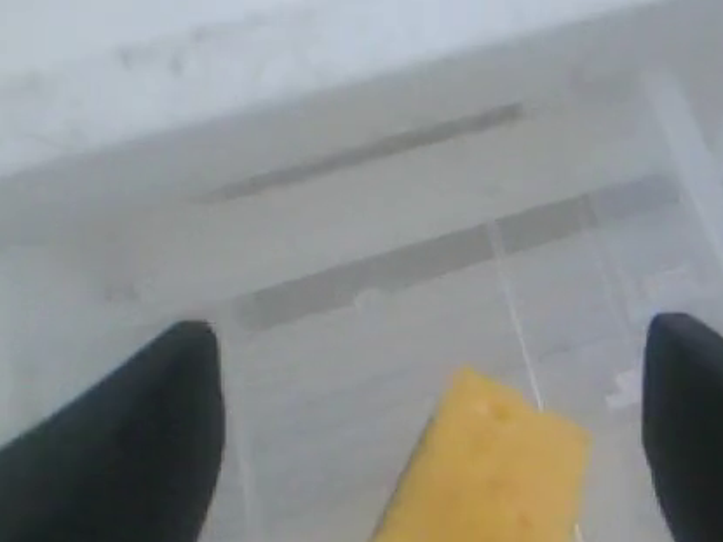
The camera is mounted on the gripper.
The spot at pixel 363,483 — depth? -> approx. 36.0 centimetres
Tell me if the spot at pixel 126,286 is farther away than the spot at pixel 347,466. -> no
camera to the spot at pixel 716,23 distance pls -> approx. 16.0 centimetres
